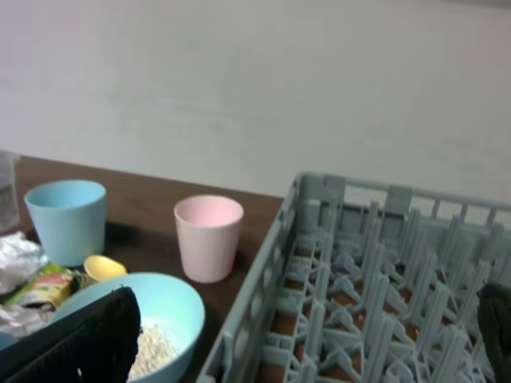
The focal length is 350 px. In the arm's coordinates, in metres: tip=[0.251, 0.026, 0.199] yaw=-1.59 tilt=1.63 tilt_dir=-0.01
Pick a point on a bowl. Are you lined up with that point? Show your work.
Bowl: pixel (168, 299)
Where the gripper would land, going straight down: below the picture
Offset right in the picture ~ -0.115 m
Offset up in the picture ~ 0.194 m
Picture right, in the arm's axes = (cos(yaw), sin(yaw)) = (cos(-1.59), sin(-1.59)) = (-0.019, -1.000)
Picture up, in the arm's axes = (-sin(yaw), cos(yaw)) = (1.000, -0.019)
Move = offset right * picture right + offset up * picture up = -0.115 * (-0.019, -1.000) + 0.194 * (1.000, -0.019) = (0.196, 0.111) m
Goal = tip + move = (0.251, 0.026) + (0.196, 0.111) = (0.447, 0.137) m
Length of the move = sqrt(0.196**2 + 0.111**2) = 0.225 m
Lined up (within 0.02 m)? 0.225 >= 0.02, so no
